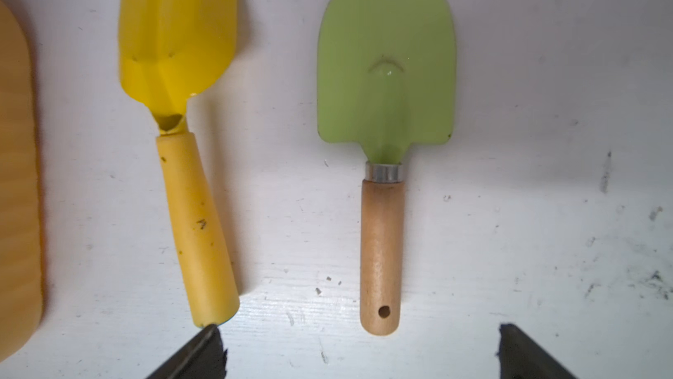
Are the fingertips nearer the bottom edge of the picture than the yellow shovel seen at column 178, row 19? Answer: yes
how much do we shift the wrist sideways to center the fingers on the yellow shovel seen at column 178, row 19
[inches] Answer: 3.3 left
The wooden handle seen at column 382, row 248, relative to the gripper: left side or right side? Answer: right
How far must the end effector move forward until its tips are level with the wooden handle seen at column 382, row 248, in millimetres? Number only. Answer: 49
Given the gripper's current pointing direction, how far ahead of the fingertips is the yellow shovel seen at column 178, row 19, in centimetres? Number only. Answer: 8.1
